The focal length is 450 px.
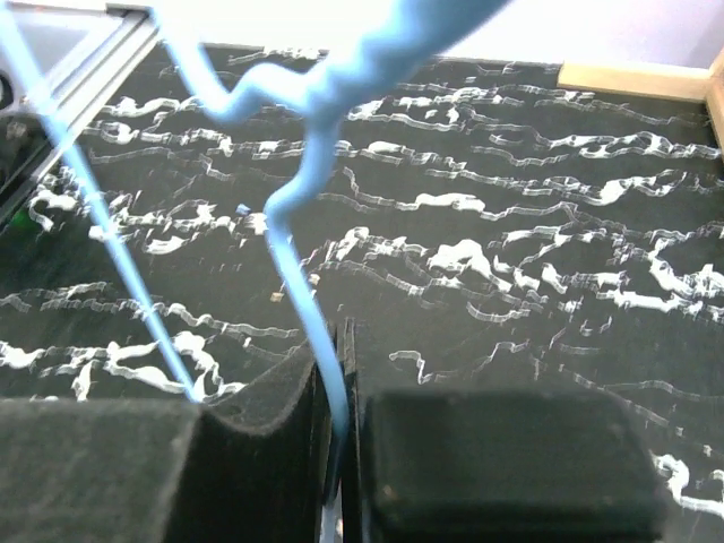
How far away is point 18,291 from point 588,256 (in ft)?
1.333

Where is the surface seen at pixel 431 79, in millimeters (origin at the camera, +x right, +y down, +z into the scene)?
(68, -195, 442)

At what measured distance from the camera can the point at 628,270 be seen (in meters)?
0.307

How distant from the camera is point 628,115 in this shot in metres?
0.401

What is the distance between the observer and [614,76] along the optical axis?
0.412 meters

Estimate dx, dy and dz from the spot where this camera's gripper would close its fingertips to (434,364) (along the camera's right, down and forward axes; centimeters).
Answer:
(5.2, 3.8, 12.4)

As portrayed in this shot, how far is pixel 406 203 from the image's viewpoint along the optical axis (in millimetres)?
349

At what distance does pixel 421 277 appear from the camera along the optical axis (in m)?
0.309

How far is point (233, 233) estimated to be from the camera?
33.7 centimetres

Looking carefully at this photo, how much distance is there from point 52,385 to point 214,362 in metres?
0.100

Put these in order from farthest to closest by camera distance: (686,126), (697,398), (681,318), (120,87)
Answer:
(120,87)
(686,126)
(681,318)
(697,398)

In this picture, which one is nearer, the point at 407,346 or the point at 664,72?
the point at 407,346

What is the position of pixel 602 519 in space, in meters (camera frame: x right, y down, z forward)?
(0.016, 0.016, 0.029)

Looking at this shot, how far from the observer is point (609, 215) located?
336 mm

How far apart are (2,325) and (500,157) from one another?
392 mm

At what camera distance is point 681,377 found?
0.263 metres

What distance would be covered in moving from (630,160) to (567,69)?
11.7 cm

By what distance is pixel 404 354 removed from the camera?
0.277 metres

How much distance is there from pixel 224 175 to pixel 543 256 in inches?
10.27

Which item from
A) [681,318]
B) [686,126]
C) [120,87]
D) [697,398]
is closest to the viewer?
[697,398]

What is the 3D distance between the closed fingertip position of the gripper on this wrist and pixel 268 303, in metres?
0.162

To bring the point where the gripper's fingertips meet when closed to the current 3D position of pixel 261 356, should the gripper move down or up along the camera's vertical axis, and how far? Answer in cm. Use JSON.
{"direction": "down", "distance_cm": 3.4}

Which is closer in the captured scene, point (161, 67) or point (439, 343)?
point (439, 343)

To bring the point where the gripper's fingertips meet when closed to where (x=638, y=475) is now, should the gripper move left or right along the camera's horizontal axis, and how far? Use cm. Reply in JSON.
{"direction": "right", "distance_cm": 2.7}

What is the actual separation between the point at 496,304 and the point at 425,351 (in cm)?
5.9

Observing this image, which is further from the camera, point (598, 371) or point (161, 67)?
point (161, 67)

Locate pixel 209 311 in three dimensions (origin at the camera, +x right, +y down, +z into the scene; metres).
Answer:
(-0.103, 0.024, 0.299)
